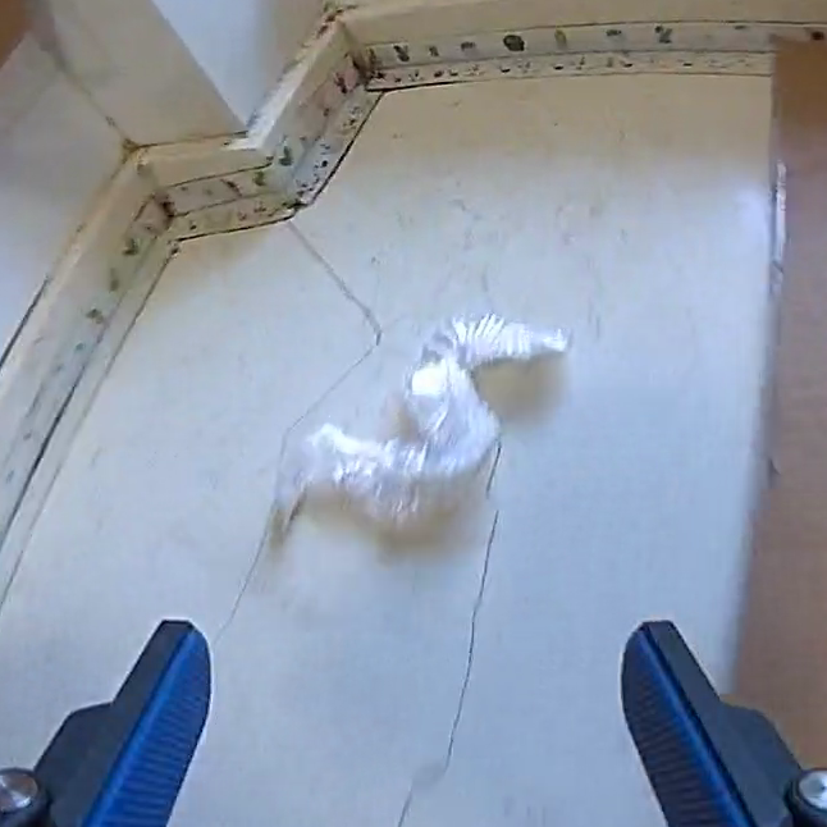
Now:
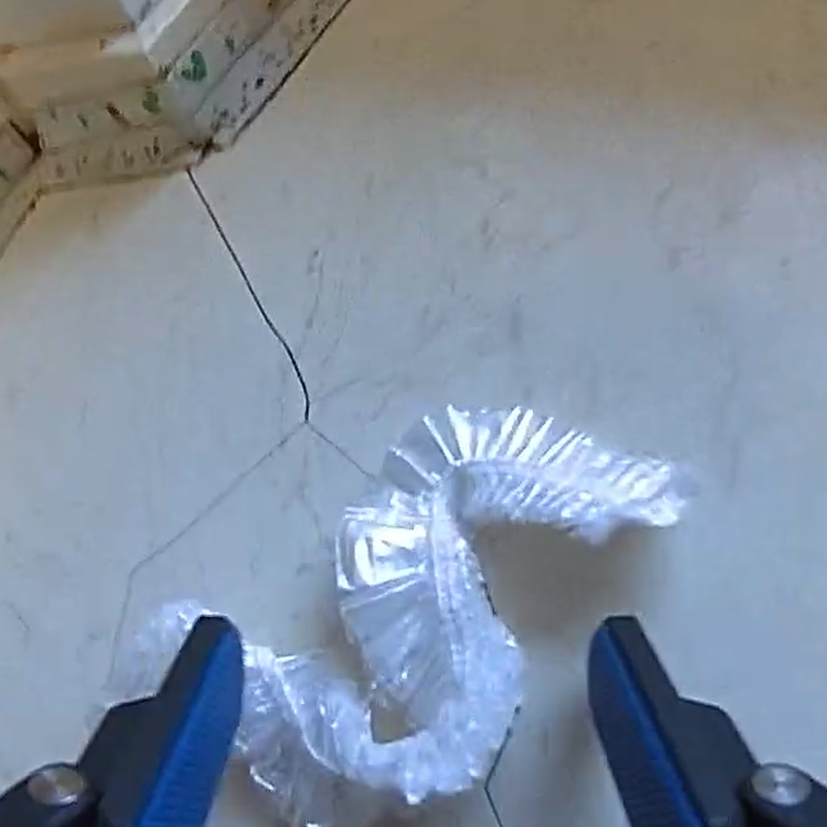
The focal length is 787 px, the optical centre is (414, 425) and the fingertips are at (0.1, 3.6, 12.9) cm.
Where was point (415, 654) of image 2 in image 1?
[446, 420]
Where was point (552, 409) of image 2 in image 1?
[505, 315]
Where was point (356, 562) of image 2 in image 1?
[414, 390]
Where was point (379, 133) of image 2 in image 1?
[402, 190]
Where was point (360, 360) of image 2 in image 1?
[405, 308]
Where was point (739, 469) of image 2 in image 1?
[600, 330]
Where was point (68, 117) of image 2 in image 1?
[197, 190]
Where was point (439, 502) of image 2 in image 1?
[452, 361]
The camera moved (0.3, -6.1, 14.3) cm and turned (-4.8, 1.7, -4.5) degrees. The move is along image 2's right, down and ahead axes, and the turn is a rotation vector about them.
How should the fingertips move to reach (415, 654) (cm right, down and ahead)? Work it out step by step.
Same point in image 1: (446, 420)
Lens distortion: small
Corrected for the turn = (446, 420) rotated by (4.8, -1.7, 4.5) degrees = (426, 356)
Shift in y = 356 - 654 = -298 px
Pixels from centre = 356 - 425 = -69 px
Depth = (focal length * move down - pixels from centre * move ahead) / shift = (787 * (-6.1) - (-69) * 14.3) / (-298) = (-4800.7 - (-986.7)) / (-298) = -3814 / (-298) = 12.8 cm
Right of the camera = (x - centre x) * depth / focal length = (415 - 414) * 12.8 / 787 = 0.0 cm
Down from the camera = (y - centre y) * depth / focal length = (654 - 425) * 12.8 / 787 = 3.7 cm
Offset = (right, down, depth) - fingertips = (0.0, 3.7, 12.8) - (0.1, 3.6, 12.9) = (-0.1, 0.1, -0.1) cm
Is that point where the fingertips would close? yes
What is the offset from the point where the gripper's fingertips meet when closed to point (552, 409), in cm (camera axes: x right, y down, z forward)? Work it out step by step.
Same point in image 1: (505, 315)
Lens distortion: small
Corrected for the turn = (505, 315) rotated by (4.8, -1.7, 4.5) degrees = (494, 254)
Shift in y = 254 - 409 = -155 px
Pixels from centre = 254 - 425 = -171 px
Depth = (focal length * move down - pixels from centre * move ahead) / shift = (787 * (-6.1) - (-171) * 14.3) / (-155) = (-4800.7 - (-2445.3)) / (-155) = -2355.4 / (-155) = 15.2 cm
Right of the camera = (x - centre x) * depth / focal length = (552 - 414) * 15.2 / 787 = 2.7 cm
Down from the camera = (y - centre y) * depth / focal length = (409 - 425) * 15.2 / 787 = -0.3 cm
Offset = (right, down, depth) - fingertips = (2.7, -0.3, 15.2) - (0.1, 3.6, 12.9) = (2.6, -3.9, 2.3) cm
Is that point where the fingertips would close? no
